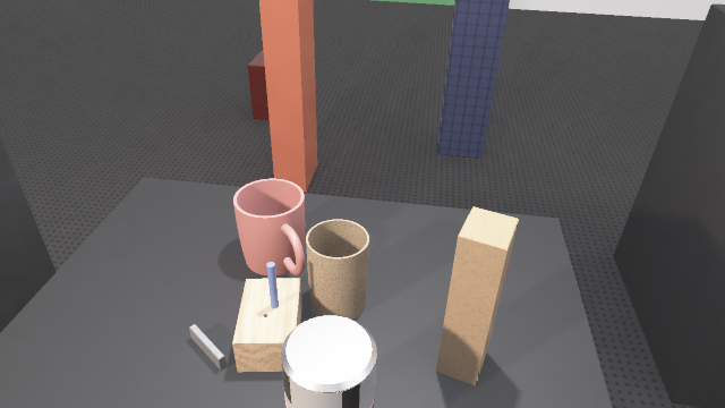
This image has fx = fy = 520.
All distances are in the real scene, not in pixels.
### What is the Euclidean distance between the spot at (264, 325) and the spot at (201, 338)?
7 centimeters

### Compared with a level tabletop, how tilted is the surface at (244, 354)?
90°

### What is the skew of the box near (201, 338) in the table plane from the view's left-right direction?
46°

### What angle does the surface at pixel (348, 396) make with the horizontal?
90°

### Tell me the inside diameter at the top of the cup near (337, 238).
6 centimeters

